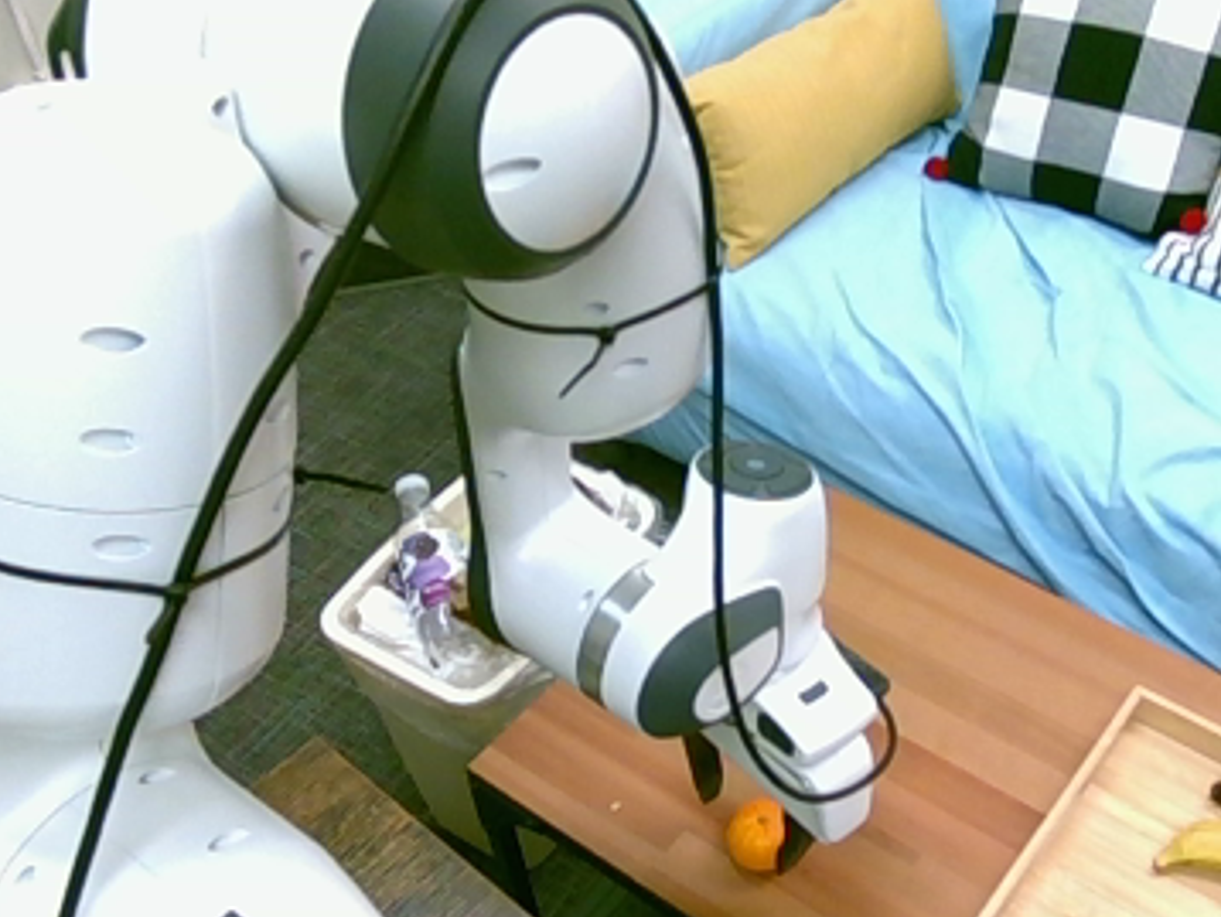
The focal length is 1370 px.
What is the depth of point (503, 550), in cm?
77.8
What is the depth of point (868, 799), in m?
0.91
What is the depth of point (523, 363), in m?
0.59
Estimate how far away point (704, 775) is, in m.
1.03
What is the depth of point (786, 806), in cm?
95.1
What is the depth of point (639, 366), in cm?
57.7
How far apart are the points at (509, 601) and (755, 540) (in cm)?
14.7
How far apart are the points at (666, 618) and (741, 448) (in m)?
0.12
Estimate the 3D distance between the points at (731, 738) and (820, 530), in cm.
20.7
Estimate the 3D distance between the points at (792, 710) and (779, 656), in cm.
7.0
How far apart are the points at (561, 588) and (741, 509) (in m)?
0.11
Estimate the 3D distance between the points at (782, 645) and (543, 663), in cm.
14.0
